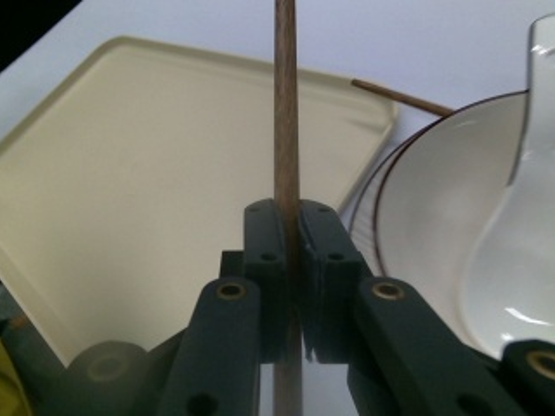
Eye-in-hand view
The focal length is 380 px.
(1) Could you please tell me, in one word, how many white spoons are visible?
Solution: One
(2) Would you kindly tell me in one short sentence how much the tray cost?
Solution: I'm sorry, but I can't tell the tray's price from a photo.
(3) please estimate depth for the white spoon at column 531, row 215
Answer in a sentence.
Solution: Its depth is about 0.151 metres.
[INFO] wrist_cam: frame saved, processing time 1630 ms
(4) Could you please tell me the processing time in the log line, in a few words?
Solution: 1630 ms
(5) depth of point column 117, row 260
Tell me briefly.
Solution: Around 0.265 metres.
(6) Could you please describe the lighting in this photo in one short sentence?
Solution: The lighting is rather dim, with a few small bright reflections.
